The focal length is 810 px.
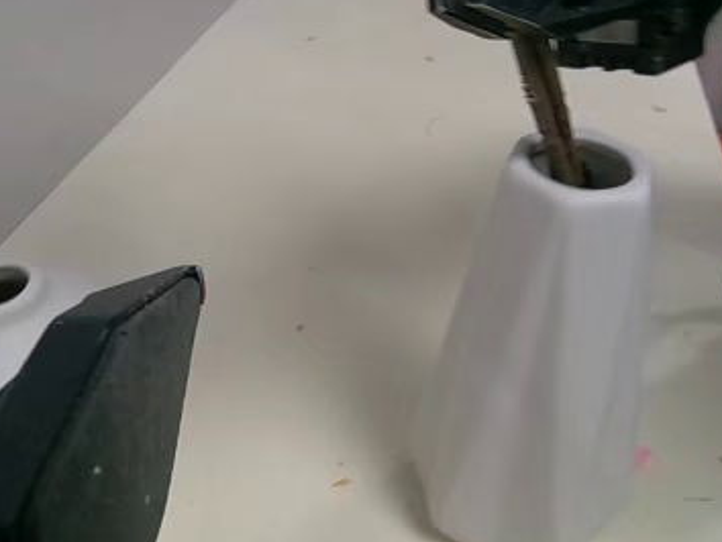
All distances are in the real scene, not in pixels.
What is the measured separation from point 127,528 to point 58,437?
17 millimetres

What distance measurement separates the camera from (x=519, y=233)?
0.21 m

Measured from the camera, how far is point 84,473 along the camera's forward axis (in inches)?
2.68

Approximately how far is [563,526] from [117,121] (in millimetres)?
367

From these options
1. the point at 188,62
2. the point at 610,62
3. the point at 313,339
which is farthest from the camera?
the point at 188,62

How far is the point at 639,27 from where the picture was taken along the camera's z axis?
0.609 ft

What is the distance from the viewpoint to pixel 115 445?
0.07m

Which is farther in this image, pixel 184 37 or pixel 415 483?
pixel 184 37

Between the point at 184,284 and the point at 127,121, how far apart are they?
429 mm

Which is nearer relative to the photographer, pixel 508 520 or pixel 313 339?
pixel 508 520

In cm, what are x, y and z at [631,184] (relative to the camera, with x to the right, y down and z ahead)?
(7.0, -2.3, 20.5)

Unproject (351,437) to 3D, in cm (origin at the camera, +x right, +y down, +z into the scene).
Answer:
(-0.3, 6.3, 31.1)

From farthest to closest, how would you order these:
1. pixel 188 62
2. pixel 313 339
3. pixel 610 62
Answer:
pixel 188 62 → pixel 313 339 → pixel 610 62

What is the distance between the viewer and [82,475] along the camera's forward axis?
6.8 cm

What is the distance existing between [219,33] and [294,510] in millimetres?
427

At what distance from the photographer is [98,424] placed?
7.1cm

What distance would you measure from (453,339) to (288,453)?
0.10 metres

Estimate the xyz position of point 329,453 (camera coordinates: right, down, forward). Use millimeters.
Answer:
(-12, 68, 305)

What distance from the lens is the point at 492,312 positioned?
225 mm

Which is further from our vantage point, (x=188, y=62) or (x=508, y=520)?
(x=188, y=62)

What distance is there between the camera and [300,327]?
357mm

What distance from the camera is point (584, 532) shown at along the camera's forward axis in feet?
0.88
